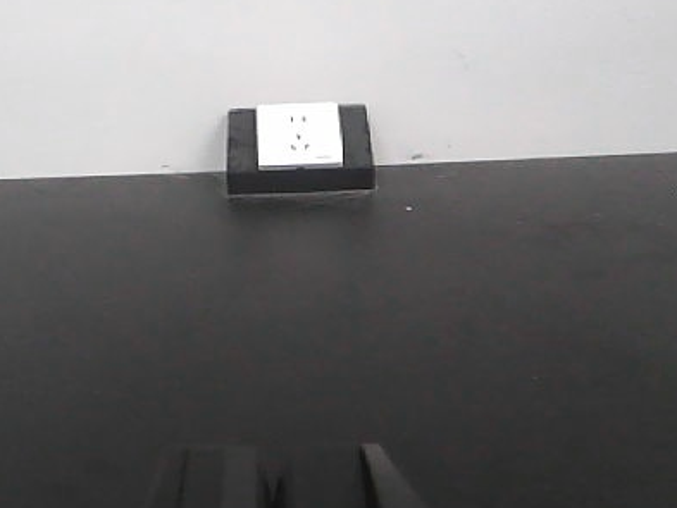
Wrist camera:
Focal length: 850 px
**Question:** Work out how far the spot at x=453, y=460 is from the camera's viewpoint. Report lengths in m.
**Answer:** around 0.421 m

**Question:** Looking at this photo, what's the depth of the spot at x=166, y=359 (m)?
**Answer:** around 0.510 m

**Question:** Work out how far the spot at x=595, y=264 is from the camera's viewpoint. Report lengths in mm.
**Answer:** around 650 mm

